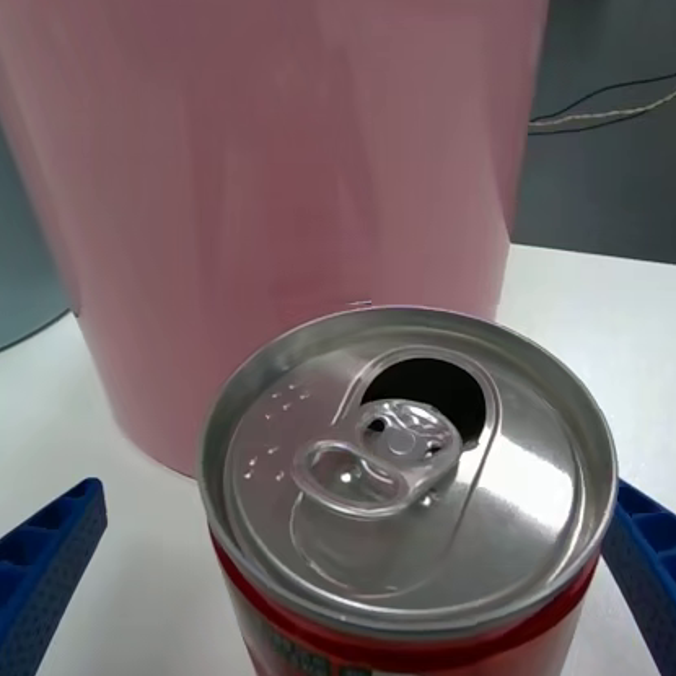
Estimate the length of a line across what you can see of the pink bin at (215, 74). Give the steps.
Physical size ≈ 12.9 cm
Edge pixels: (8, 127), (525, 127)
Apparent size = 525 - 8 = 517 px
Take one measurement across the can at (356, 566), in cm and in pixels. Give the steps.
Physical size ≈ 4.2 cm
Edge pixels: (222, 566), (593, 566)
Apparent size = 593 - 222 = 371 px
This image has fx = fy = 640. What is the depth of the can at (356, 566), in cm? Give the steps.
Distance = focal length · physical size / apparent size = 640 · 4.2 / 371 = 7.2 cm
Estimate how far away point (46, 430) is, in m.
0.22
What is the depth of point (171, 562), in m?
0.18
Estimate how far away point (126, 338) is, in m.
0.17
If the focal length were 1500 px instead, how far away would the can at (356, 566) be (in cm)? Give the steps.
Distance = focal length · physical size / apparent size = 1500 · 4.2 / 371 = 17.0 cm
